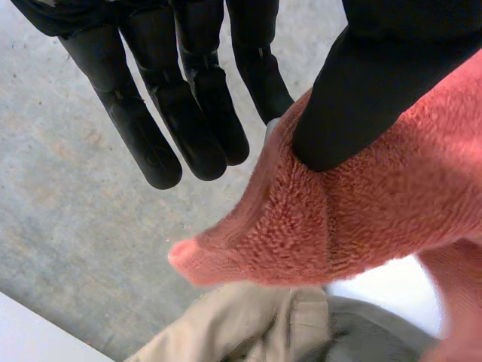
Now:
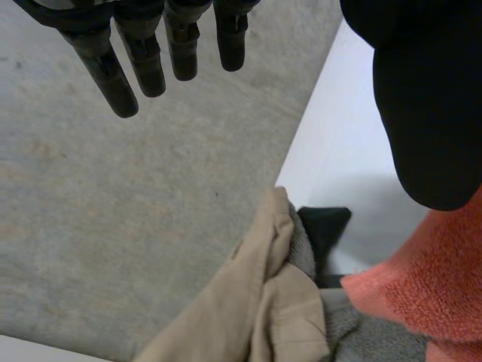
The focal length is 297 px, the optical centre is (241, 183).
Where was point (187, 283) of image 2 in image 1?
[178, 290]
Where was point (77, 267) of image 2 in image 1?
[87, 247]
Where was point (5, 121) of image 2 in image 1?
[74, 106]
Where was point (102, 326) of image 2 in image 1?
[89, 309]
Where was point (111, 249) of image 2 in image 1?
[123, 240]
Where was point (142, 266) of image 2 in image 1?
[144, 263]
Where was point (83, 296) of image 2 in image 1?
[82, 276]
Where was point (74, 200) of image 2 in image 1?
[106, 187]
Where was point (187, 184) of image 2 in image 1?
[205, 202]
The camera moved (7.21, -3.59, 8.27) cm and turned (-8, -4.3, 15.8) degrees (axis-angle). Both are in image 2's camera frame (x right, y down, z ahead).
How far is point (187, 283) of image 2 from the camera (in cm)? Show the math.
Match in image 1: (178, 290)
Lens distortion: small
With the camera's turn undone = (178, 290) rotated by (8, 4.3, -15.8) degrees = (227, 254)
Disparity in x = 227 - 187 = 40 px
Pixels from centre = 227 - 241 = -14 px
Depth = (focal length * move right - pixels from centre * move ahead) / disparity = (297 * 7.21 - (-14) * 8.27) / 40 = (2141.37 - (-115.78)) / 40 = 2257.15 / 40 = 56.4 cm
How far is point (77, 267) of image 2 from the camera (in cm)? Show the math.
Match in image 1: (87, 247)
Lens distortion: small
With the camera's turn undone = (87, 247) rotated by (8, 4.3, -15.8) degrees = (134, 238)
Disparity in x = 134 - 77 = 57 px
Pixels from centre = 134 - 241 = -107 px
Depth = (focal length * move right - pixels from centre * move ahead) / disparity = (297 * 7.21 - (-107) * 8.27) / 57 = (2141.37 - (-884.89)) / 57 = 3026.26 / 57 = 53.1 cm
